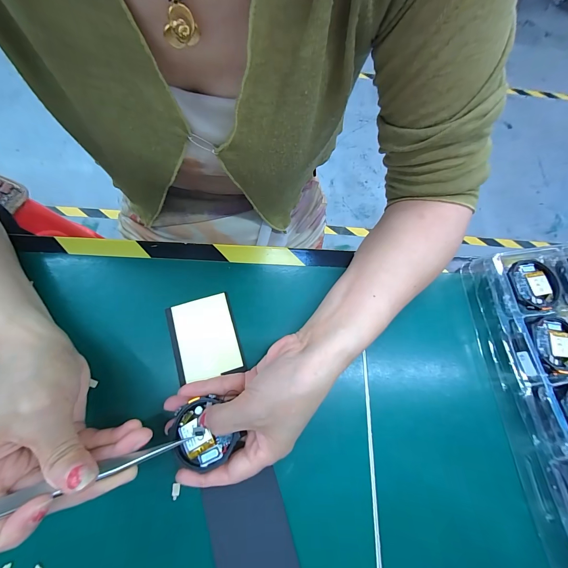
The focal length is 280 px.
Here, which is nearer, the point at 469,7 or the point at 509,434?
the point at 469,7

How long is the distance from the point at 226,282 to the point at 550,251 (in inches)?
12.77

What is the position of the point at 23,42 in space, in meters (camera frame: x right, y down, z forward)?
(-0.165, -0.153, 0.175)

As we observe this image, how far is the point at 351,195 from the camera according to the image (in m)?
1.23

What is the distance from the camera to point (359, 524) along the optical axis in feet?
0.71

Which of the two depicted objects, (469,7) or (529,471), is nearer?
(469,7)

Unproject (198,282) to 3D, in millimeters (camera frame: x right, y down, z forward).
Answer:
(-82, -2, 267)

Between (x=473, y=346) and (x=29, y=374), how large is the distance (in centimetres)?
35.5

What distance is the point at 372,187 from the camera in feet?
4.05

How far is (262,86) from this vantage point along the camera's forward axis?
0.19 metres

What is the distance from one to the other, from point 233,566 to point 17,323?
0.23 meters

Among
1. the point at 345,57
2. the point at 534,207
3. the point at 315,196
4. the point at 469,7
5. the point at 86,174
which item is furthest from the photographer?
the point at 534,207

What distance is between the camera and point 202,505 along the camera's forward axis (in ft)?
0.70

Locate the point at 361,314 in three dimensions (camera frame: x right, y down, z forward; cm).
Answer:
(5.7, 2.3, 20.3)

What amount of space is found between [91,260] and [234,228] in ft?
0.55

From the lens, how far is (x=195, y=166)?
9.72 inches

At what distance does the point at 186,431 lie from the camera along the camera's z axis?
0.21 meters

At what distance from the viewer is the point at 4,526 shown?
13.6 centimetres

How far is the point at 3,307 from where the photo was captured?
0.19 meters

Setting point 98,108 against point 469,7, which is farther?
point 98,108

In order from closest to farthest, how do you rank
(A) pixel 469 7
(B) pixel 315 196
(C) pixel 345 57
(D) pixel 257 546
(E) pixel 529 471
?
(A) pixel 469 7 < (C) pixel 345 57 < (D) pixel 257 546 < (E) pixel 529 471 < (B) pixel 315 196

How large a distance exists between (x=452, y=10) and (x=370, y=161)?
122.4 cm

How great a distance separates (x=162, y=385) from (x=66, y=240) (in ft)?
0.57
